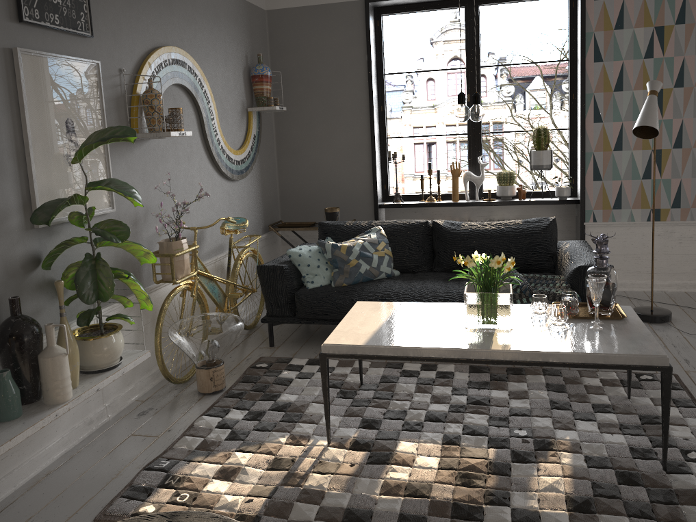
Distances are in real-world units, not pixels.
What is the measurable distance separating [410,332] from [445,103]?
33.9 meters

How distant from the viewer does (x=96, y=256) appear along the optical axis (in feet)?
9.29

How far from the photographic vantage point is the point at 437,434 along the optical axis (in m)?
2.92

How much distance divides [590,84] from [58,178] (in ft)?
13.5

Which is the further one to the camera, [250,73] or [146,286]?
[250,73]

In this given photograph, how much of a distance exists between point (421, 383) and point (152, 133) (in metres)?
2.09

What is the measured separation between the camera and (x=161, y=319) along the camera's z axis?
3443 mm

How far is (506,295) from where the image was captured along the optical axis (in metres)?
2.79

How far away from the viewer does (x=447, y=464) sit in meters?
2.66

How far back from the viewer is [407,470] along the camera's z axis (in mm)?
2631

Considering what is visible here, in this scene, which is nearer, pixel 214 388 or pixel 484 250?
pixel 214 388

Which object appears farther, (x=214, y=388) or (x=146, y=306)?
(x=214, y=388)

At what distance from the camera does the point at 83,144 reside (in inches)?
109

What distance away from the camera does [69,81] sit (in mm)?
2928

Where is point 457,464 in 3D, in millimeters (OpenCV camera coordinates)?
(468, 866, 2655)

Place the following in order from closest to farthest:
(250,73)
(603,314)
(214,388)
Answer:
(603,314) → (214,388) → (250,73)

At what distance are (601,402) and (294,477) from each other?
163 cm

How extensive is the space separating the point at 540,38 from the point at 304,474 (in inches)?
1371

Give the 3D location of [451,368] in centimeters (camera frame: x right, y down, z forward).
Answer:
(62, 64, 368)

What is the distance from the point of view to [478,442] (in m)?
2.83

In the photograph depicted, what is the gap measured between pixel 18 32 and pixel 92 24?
546 millimetres

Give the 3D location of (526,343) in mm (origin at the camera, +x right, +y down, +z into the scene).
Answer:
(769, 355, 2638)

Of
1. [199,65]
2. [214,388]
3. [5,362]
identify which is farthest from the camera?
[199,65]
